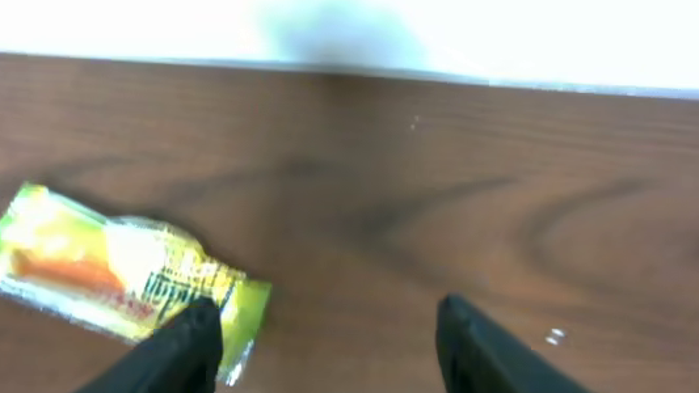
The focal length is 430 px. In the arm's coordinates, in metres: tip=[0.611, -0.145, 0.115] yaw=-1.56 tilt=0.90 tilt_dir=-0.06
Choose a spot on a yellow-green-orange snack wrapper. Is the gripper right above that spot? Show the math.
Yellow-green-orange snack wrapper: pixel (100, 270)
Spot straight below the gripper: (296, 343)
Error right in the image ~ -0.094 m
Error up in the image ~ 0.029 m
Image right, in the arm's axes = (cos(yaw), sin(yaw)) = (cos(-1.56), sin(-1.56)) = (0.011, -1.000)
Image up, in the arm's axes = (-sin(yaw), cos(yaw)) = (1.000, 0.011)
Move = error right * image right + error up * image up = -0.094 * (0.011, -1.000) + 0.029 * (1.000, 0.011) = (0.028, 0.094) m
Goal = tip + move = (0.611, -0.145) + (0.028, 0.094) = (0.639, -0.051) m
Distance to move = sqrt(0.028**2 + 0.094**2) = 0.098 m
Lined up (within 0.02 m)? 0.098 >= 0.02, so no
